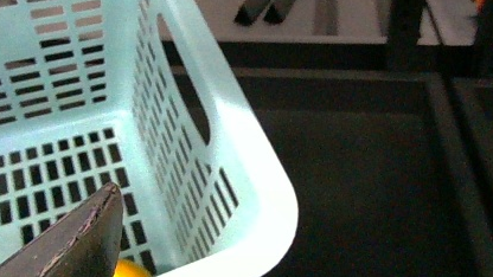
Measure the gap from the fingertips to the basket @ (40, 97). [centimeters] Return JSON.
=> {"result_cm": 40.5}
